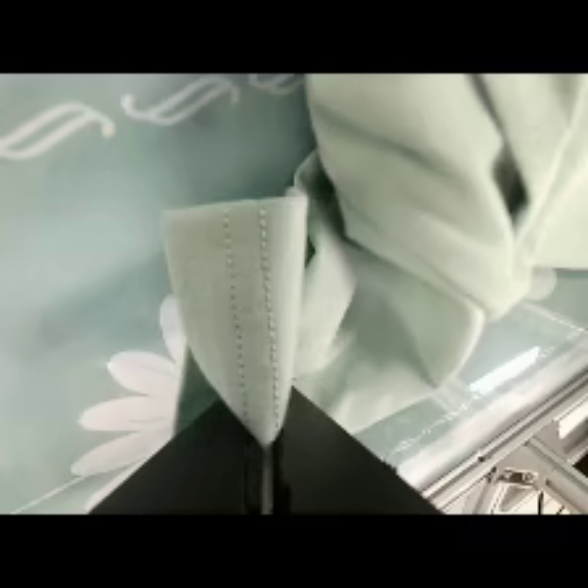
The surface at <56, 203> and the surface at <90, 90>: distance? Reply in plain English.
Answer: Roughly 2.9 centimeters in a straight line.
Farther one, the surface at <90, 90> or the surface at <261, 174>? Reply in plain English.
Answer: The surface at <261, 174> is further away.
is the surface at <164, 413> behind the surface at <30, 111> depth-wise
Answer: yes
